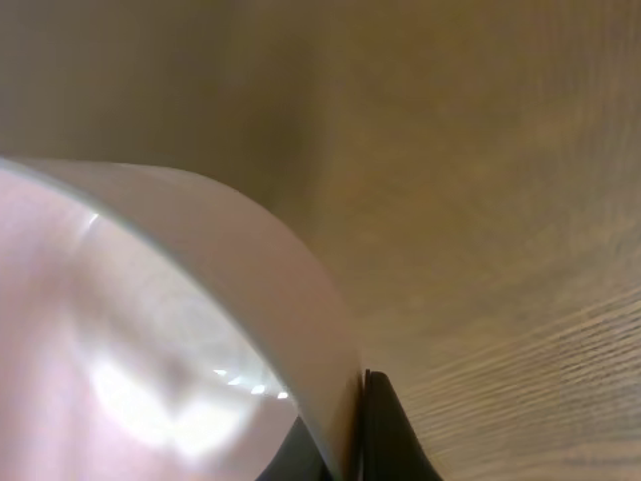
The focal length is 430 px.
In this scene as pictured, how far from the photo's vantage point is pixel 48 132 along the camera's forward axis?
0.779ft

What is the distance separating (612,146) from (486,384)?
0.327 feet

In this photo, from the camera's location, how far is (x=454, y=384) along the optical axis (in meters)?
0.177

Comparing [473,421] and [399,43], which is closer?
[399,43]

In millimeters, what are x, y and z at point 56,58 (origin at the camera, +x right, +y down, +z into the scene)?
(-133, -92, 224)

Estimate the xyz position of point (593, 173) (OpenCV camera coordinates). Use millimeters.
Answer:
(92, -23, 141)

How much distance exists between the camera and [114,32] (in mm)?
206

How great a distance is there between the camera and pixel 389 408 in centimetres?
7.4

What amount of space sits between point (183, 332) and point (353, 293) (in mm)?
77

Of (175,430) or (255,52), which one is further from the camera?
(255,52)

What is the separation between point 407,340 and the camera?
18.1cm

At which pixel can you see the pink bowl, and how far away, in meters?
(80, 333), 0.132 meters

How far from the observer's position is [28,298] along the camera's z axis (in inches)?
4.97

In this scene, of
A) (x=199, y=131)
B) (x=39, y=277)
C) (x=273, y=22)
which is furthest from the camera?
(x=199, y=131)

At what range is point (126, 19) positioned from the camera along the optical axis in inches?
7.95

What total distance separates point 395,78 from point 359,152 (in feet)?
0.102

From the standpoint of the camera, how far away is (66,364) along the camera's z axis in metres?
0.132
